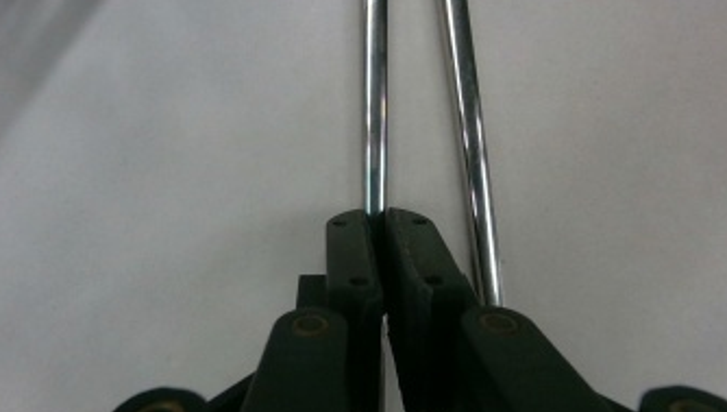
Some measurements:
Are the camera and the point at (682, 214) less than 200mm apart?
Yes
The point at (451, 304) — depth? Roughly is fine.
65mm
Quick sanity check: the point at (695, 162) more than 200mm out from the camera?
No
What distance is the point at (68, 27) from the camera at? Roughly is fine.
106mm
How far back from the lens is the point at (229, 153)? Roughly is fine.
108mm
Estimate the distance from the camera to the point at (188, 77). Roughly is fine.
108mm
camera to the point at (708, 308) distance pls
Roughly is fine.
116mm
